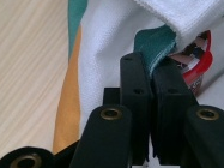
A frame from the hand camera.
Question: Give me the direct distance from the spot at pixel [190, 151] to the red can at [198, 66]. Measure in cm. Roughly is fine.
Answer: ~10 centimeters

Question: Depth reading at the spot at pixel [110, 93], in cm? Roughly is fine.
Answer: ~10 centimeters

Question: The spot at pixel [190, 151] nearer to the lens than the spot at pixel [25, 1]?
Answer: Yep

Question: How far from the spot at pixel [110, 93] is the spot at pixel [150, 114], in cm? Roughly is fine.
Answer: ~2 centimeters

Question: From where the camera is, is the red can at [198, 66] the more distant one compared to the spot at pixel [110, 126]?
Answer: Yep

